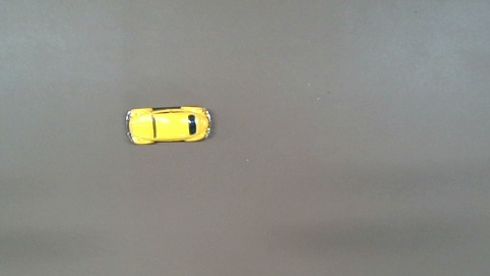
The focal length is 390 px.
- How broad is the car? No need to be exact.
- 46 millimetres
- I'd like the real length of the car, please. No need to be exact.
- 112 millimetres
